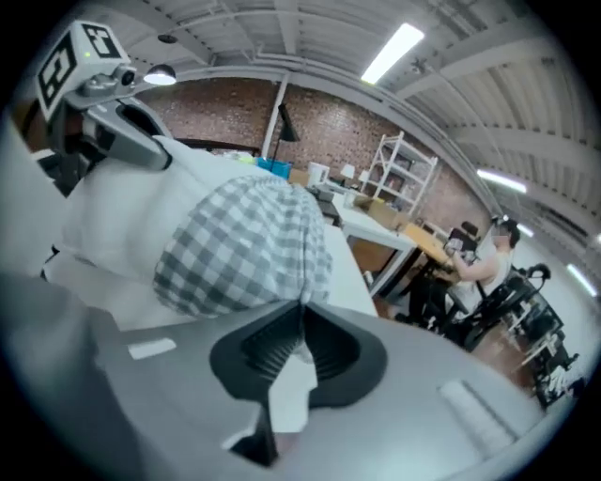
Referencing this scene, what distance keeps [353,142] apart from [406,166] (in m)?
1.325

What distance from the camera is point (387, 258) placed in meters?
2.162

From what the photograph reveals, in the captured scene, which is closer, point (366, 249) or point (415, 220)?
point (366, 249)

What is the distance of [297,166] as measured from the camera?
8.853 feet

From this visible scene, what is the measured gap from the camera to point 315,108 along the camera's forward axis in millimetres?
2153

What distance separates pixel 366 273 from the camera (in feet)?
5.371

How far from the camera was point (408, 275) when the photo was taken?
6.571 ft

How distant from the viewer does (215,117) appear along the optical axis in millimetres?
2199

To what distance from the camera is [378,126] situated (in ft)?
7.279

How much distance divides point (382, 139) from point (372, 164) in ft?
1.825

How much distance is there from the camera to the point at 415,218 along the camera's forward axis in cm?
309.1

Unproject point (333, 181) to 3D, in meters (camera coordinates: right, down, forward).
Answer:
(0.558, -0.925, 2.368)

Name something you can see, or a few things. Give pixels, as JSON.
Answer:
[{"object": "pillowcase", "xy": [245, 249]}]

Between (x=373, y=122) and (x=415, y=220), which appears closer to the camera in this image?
(x=373, y=122)

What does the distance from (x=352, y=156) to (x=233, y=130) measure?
249.7 centimetres

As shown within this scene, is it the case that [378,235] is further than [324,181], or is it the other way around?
[324,181]

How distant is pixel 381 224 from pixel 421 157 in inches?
91.16

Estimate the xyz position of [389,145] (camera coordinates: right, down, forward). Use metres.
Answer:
(1.706, -1.749, 2.245)
